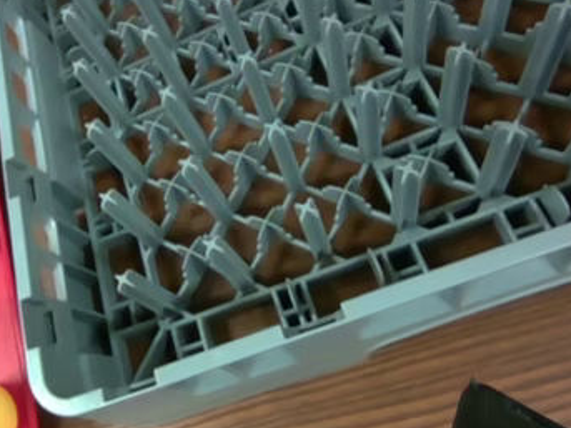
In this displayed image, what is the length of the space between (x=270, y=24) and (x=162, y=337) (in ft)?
0.800

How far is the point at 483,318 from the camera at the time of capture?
0.340m

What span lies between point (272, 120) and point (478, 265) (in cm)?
18.1

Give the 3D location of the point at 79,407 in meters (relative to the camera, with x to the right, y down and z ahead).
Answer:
(-0.102, 0.096, 0.256)

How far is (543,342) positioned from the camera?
33.1cm

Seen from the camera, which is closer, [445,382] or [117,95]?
[445,382]

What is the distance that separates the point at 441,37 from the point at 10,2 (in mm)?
332

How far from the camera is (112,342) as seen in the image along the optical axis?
0.351 meters

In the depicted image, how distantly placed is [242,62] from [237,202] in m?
0.105

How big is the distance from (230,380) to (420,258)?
0.447 ft

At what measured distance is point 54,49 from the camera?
450 millimetres

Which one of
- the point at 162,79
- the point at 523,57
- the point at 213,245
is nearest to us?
the point at 213,245

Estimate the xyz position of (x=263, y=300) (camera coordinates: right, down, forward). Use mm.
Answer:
(-15, 57, 357)

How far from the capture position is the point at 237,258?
31.7 centimetres

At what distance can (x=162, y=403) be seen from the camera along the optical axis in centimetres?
28.8

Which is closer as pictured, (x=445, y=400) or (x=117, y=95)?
(x=445, y=400)

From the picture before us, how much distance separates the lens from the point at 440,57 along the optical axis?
1.297 ft

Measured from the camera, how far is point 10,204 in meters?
0.308

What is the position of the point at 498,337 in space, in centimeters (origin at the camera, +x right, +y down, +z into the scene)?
(12.1, 7.1, 33.5)

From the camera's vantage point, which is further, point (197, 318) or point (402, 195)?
point (197, 318)

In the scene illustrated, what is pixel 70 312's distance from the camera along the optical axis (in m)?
0.320

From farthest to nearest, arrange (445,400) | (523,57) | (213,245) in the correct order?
(523,57)
(445,400)
(213,245)

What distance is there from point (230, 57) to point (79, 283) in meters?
0.207
